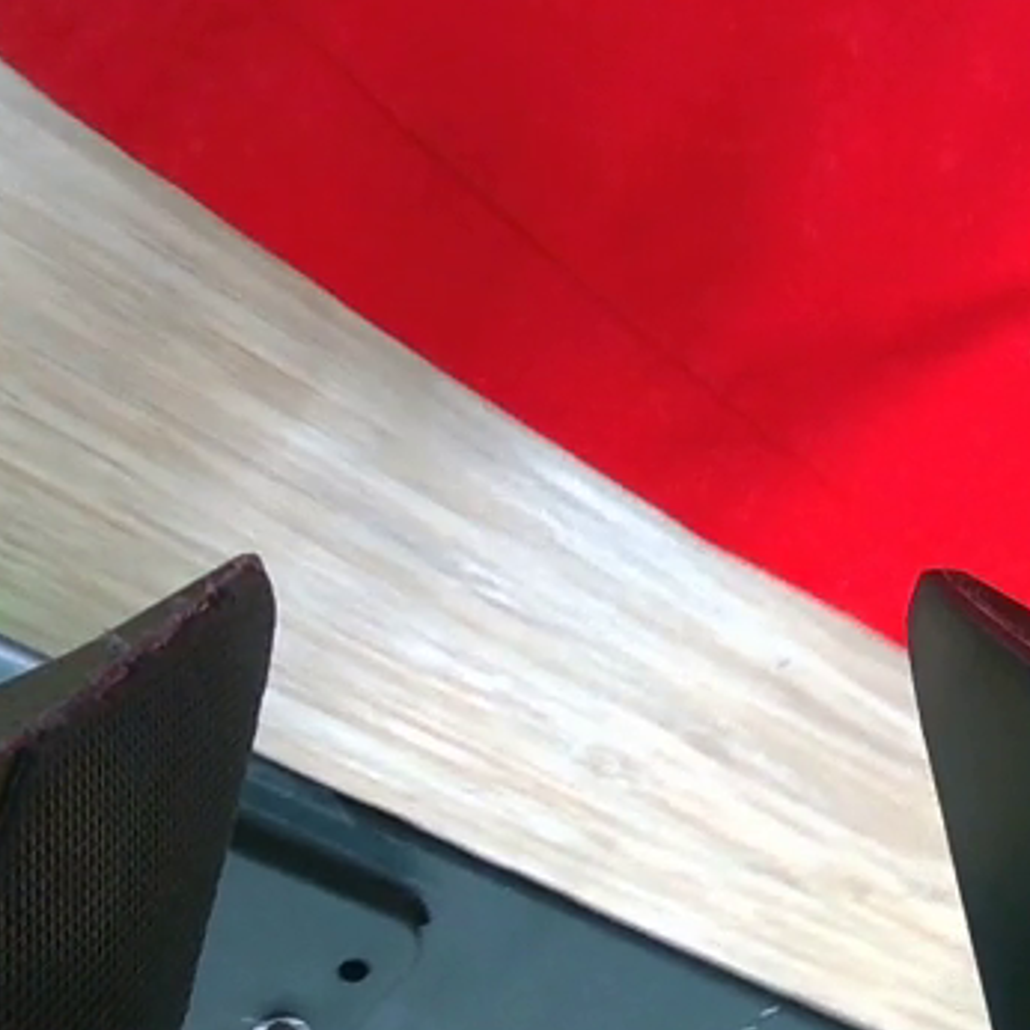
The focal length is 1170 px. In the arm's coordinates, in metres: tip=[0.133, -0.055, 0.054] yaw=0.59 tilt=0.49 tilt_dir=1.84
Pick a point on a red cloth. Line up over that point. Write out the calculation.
Red cloth: pixel (1010, 159)
Where the gripper would land: (551, 448)
Error right in the picture ~ 0.073 m
Error up in the picture ~ 0.046 m
Picture right, in the arm's axes = (cos(yaw), sin(yaw)) = (cos(0.59), sin(0.59)) = (0.831, 0.556)
Picture up, in the arm's axes = (-sin(yaw), cos(yaw)) = (-0.556, 0.831)
Move = error right * picture right + error up * picture up = 0.073 * (0.831, 0.556) + 0.046 * (-0.556, 0.831) = (0.035, 0.079) m
Goal = tip + move = (0.133, -0.055) + (0.035, 0.079) = (0.168, 0.024) m
Length of the move = sqrt(0.035**2 + 0.079**2) = 0.086 m
Already lined up (within 0.02 m)? 0.086 >= 0.02, so no
